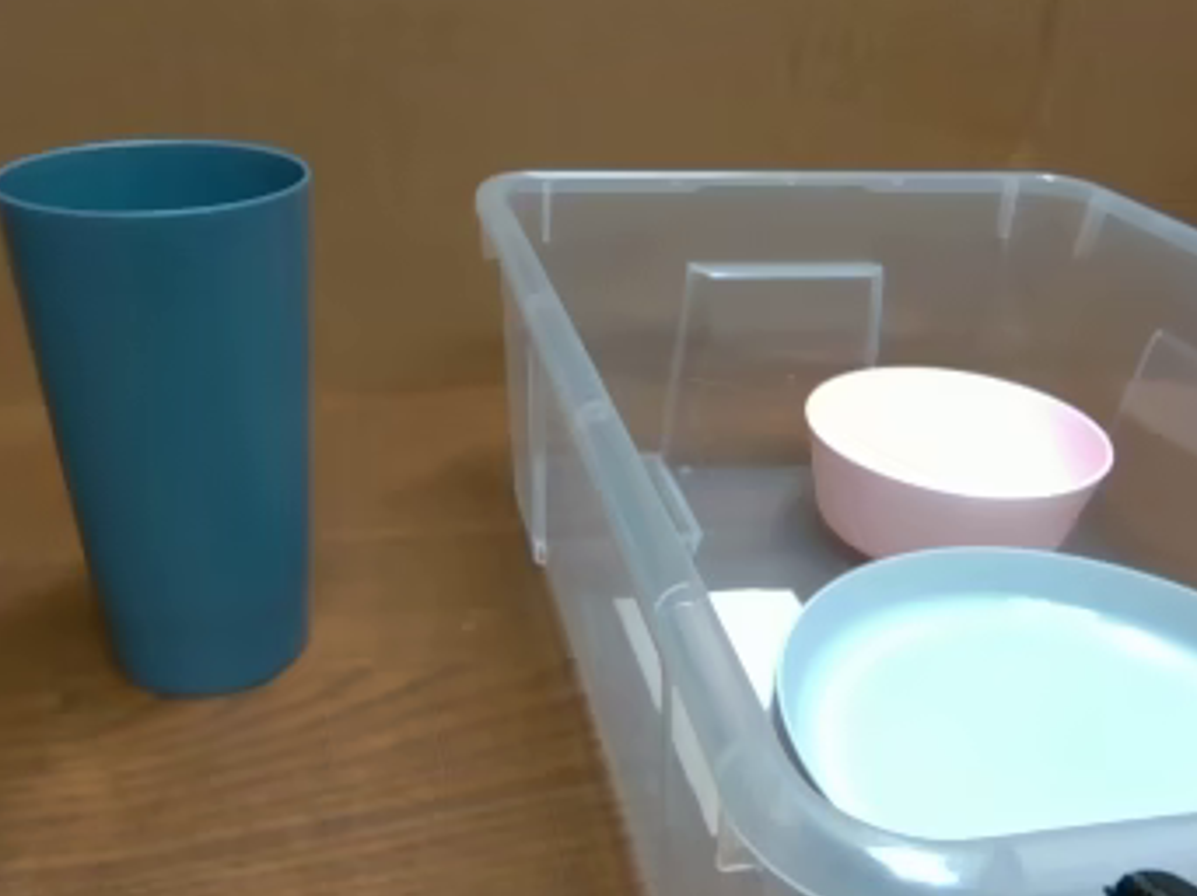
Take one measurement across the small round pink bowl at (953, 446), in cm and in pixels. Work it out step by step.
True size ≈ 11.1 cm
Opposite edges: (813, 462), (1111, 462)
Apparent size = 1111 − 813 = 298 px
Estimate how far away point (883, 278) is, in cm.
50.4
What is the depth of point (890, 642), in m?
0.378
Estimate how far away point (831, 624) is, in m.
0.373
